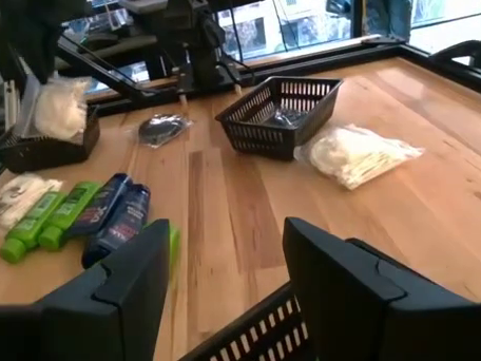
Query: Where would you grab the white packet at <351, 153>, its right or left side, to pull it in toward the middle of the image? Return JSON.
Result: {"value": "left"}
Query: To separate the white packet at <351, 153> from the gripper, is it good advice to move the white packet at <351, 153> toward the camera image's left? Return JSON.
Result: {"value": "no"}
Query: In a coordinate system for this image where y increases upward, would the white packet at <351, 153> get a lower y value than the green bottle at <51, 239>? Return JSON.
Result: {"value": "no"}
